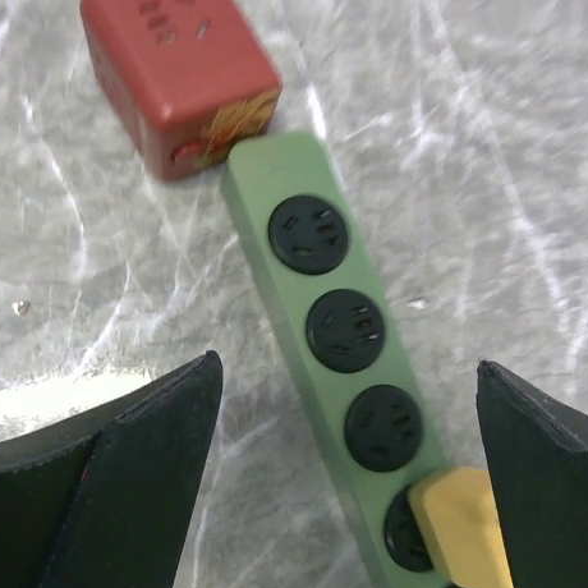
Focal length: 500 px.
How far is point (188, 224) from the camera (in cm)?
22.9
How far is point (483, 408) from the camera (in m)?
0.140
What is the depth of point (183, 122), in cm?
18.3
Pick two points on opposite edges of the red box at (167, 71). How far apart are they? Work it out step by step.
Actual size ≈ 6.5 cm
Opposite edges: (112, 104), (247, 24)
Apparent size = √((247 - 112)² + (104 - 24)²) = 157 px
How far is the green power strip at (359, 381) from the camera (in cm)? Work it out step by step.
Actual size ≈ 5.0 cm
Opposite edges: (303, 403), (408, 363)
Apparent size = √((408 - 303)² + (403 - 363)²) = 112 px
Distance = focal length · actual size / apparent size = 500 · 5.0 / 112 = 22.3 cm
